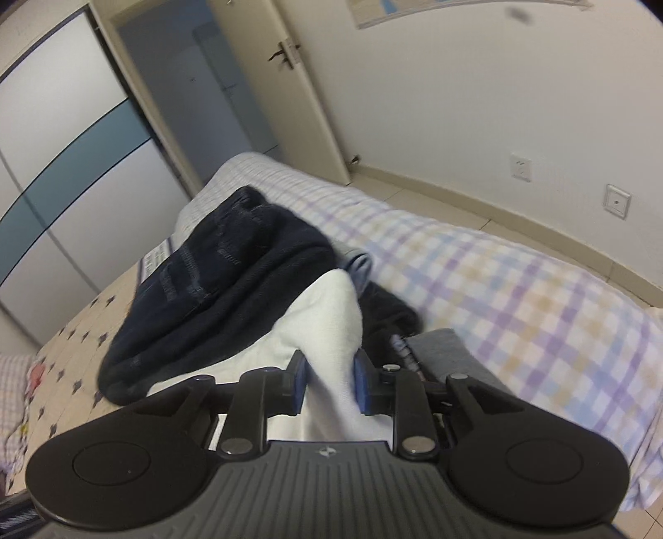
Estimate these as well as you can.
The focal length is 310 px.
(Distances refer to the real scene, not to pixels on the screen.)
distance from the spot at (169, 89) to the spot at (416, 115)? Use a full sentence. The spot at (169, 89) and the spot at (416, 115) sit about 289.4 centimetres from each other.
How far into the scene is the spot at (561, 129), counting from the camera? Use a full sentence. Measured from the camera, the spot at (561, 129) is 65.0 centimetres away.
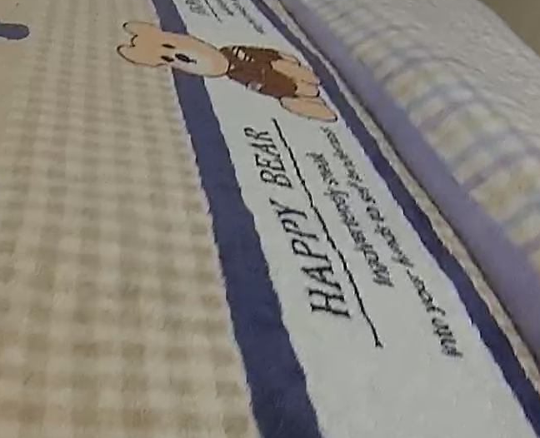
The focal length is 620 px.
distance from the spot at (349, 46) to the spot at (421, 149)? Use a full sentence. The spot at (349, 46) and the spot at (421, 149) sit about 24.1 centimetres from each other.
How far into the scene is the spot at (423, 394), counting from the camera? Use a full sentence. Measured from the camera, the spot at (423, 394) is 34.0 centimetres away.
